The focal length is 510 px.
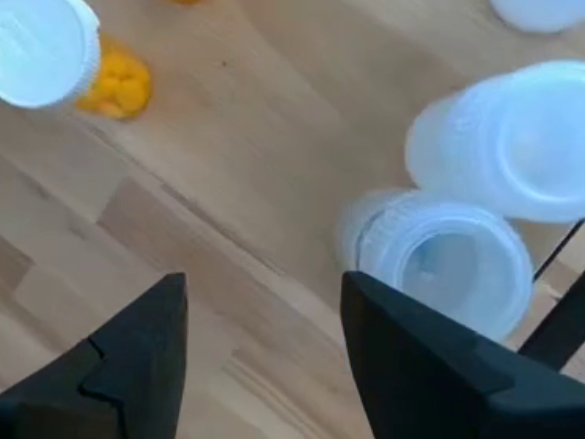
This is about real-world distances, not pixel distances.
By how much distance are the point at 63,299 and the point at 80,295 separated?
0.012 m

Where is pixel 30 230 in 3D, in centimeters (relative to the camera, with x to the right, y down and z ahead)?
(-17.1, 0.7, 31.3)

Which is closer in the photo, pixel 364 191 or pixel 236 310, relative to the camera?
pixel 364 191

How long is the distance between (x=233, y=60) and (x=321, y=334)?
0.687 feet

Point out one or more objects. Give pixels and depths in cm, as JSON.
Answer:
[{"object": "orange bottle", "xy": [51, 51], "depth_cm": 10.0}]

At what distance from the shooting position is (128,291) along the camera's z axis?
1.049ft

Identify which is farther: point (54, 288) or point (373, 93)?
point (54, 288)

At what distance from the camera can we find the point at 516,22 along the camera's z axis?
0.517 feet

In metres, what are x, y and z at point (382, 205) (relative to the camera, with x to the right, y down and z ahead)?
(0.026, -0.004, 0.154)

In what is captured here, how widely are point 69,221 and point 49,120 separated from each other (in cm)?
6.6

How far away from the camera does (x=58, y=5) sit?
0.099m

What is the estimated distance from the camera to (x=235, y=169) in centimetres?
16.4

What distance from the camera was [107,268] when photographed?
31.8cm

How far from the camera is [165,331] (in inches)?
3.04

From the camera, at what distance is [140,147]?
0.163 meters

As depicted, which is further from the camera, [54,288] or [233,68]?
[54,288]

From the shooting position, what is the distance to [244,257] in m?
0.320

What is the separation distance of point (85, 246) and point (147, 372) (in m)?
0.274
